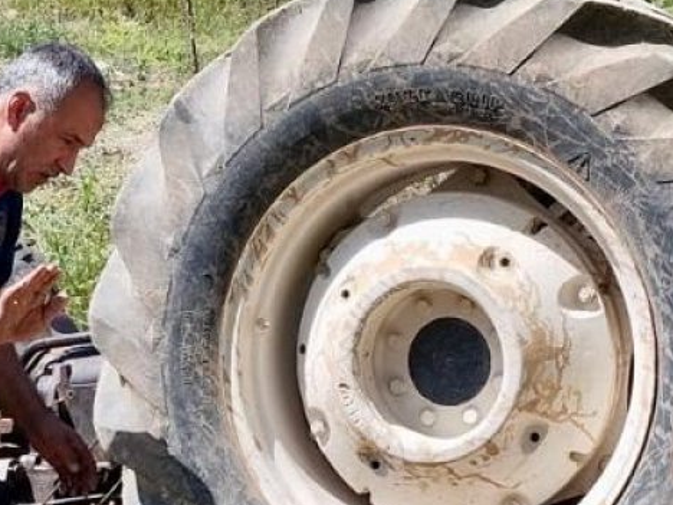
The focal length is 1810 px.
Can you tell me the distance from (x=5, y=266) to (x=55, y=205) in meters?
6.65

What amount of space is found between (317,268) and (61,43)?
1.22 meters

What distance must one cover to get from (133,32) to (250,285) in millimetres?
16023

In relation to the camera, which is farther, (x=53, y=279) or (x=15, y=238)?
(x=15, y=238)

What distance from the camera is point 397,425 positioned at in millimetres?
3337

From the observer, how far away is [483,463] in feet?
10.7

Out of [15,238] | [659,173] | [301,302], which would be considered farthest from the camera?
[15,238]

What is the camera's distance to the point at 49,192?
474 inches

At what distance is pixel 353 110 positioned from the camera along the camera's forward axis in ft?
10.9

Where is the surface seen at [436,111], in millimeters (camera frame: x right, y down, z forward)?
(180, -253, 3260)

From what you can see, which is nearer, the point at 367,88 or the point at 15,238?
the point at 367,88

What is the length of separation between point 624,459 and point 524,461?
189 mm

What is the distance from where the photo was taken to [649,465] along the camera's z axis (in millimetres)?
3097

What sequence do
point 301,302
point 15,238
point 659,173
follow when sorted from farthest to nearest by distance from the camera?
1. point 15,238
2. point 301,302
3. point 659,173

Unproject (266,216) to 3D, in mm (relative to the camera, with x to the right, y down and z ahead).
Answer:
(-130, -67, 3426)

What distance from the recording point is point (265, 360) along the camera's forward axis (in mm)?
3513

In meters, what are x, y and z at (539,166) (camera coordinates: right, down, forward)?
(0.36, -0.15, 3.23)

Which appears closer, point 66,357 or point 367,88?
point 367,88

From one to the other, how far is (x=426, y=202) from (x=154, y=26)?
54.9 ft

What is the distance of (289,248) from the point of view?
3.48 metres

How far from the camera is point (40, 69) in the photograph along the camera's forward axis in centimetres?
441

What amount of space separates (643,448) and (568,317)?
0.27 m

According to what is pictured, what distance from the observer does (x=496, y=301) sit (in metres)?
3.22
